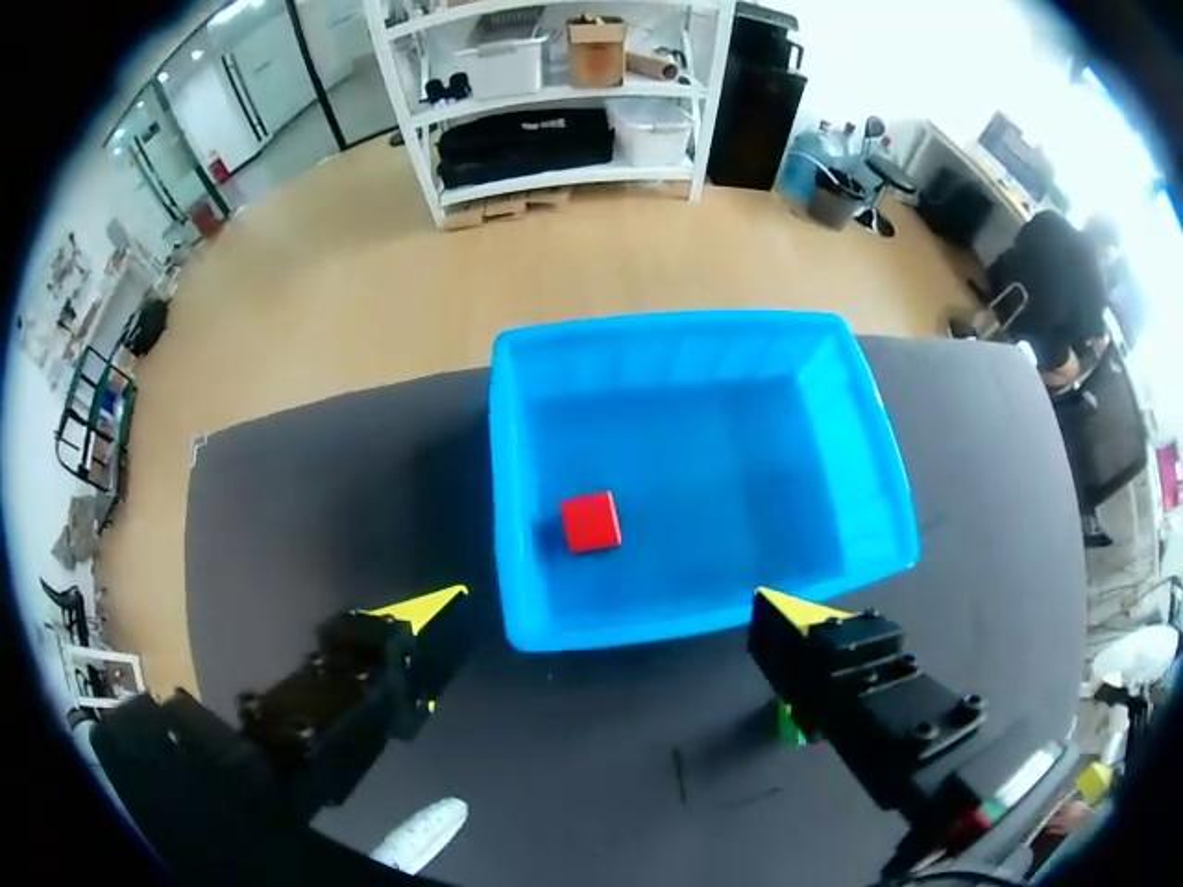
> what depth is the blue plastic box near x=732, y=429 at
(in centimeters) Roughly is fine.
around 26 cm
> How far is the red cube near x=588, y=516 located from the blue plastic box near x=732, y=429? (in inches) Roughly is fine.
around 5 in
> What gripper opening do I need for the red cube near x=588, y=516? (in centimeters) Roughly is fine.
around 3 cm
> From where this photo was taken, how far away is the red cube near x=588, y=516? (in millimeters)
around 210 mm
